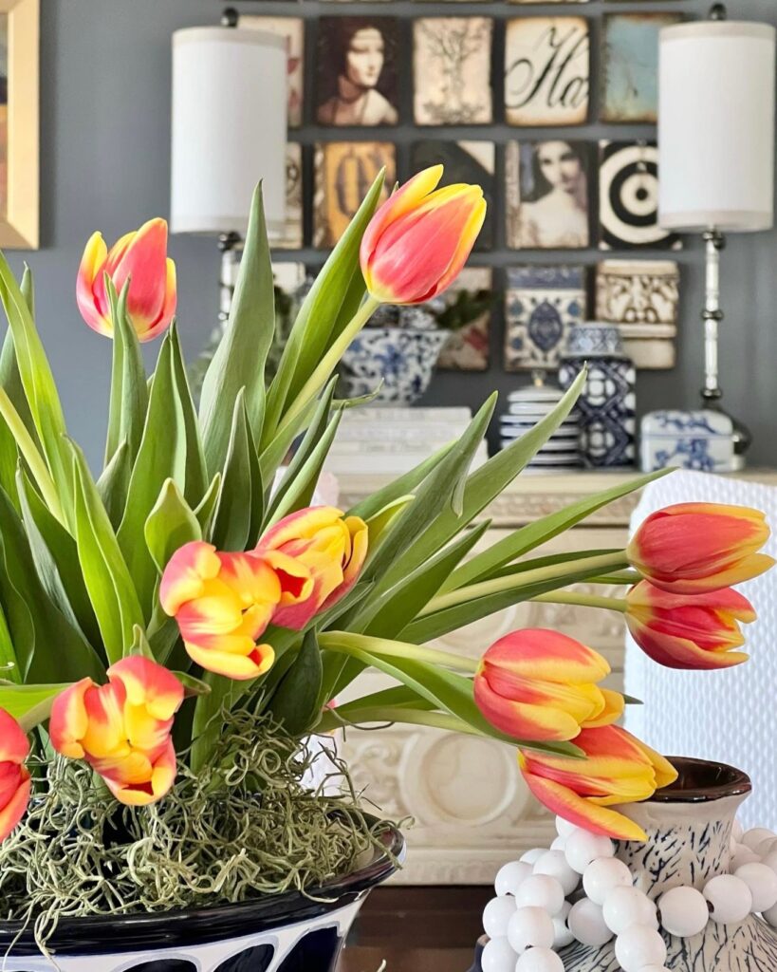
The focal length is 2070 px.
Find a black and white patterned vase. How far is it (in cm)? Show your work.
Pixel: (601, 395)
Endpoints: (589, 323), (615, 467)
Apparent span = √((615 - 589)² + (467 - 323)²) = 146 px
Real span ≈ 26.4 cm
Depth = focal length · real span / apparent span = 2070 · 26.4 / 146 = 374.3 cm
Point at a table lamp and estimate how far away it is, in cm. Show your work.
Pixel: (229, 136)
Endpoints: (222, 320), (231, 19)
Apparent span = √((231 - 222)² + (320 - 19)²) = 301 px
Real span ≈ 52.4 cm
Depth = focal length · real span / apparent span = 2070 · 52.4 / 301 = 360.4 cm
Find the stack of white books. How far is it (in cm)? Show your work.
Pixel: (395, 439)
Endpoints: (330, 450), (468, 422)
Apparent span = √((468 - 330)² + (450 - 422)²) = 141 px
Real span ≈ 24.4 cm
Depth = focal length · real span / apparent span = 2070 · 24.4 / 141 = 358.2 cm
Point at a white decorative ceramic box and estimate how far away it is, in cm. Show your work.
Pixel: (687, 440)
Endpoints: (640, 439), (732, 443)
Apparent span = √((732 - 640)² + (443 - 439)²) = 92 px
Real span ≈ 16.2 cm
Depth = focal length · real span / apparent span = 2070 · 16.2 / 92 = 364.5 cm
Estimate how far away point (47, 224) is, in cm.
391.1
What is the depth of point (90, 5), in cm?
390.6
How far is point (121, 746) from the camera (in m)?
1.543
